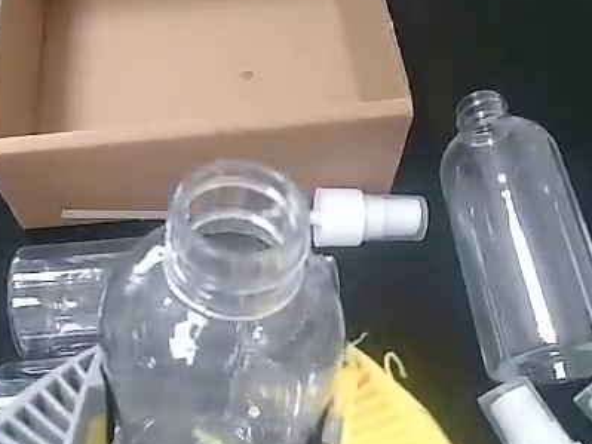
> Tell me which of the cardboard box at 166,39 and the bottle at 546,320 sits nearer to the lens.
the bottle
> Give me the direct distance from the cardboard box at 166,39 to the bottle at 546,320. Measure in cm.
20.9 cm
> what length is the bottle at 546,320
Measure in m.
0.104 m
